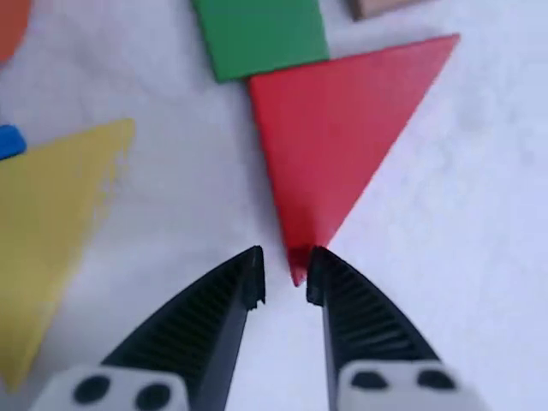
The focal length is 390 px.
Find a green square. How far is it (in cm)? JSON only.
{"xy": [253, 36], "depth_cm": 11.0}
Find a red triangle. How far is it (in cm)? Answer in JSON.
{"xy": [330, 117], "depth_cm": 11.7}
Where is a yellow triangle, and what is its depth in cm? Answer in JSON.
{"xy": [54, 186], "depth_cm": 11.6}
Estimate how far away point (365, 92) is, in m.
0.117
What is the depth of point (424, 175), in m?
0.133
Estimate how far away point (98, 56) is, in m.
0.113
